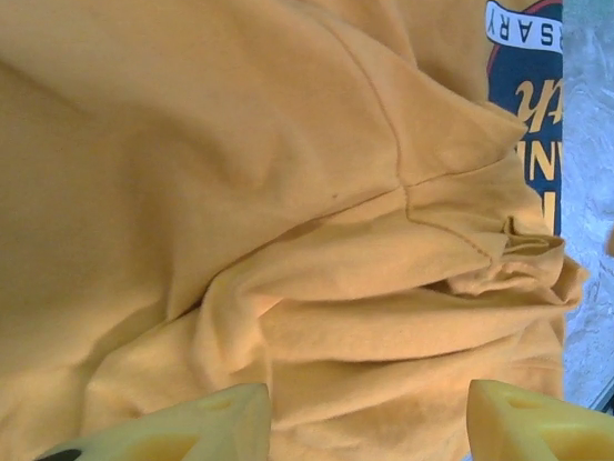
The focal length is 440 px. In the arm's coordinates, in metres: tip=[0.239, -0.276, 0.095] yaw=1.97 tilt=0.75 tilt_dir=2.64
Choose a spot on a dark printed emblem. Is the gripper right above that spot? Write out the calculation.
Dark printed emblem: at (532, 98)
Going straight down, the gripper lands at: (269, 354)
Offset right in the picture: about 0.165 m
Offset up in the picture: about 0.114 m
Picture right, in the arm's axes = (cos(yaw), sin(yaw)) = (cos(1.97), sin(1.97)) = (-0.389, 0.921)
Picture up, in the arm's axes = (-sin(yaw), cos(yaw)) = (-0.921, -0.389)
Move = offset right * picture right + offset up * picture up = 0.165 * (-0.389, 0.921) + 0.114 * (-0.921, -0.389) = (-0.169, 0.108) m
Goal = tip + move = (0.239, -0.276) + (-0.169, 0.108) = (0.070, -0.168) m
Length of the move = sqrt((-0.169)^2 + 0.108^2) = 0.201 m
Lined up (within 0.02 m)? 0.201 >= 0.02, so no
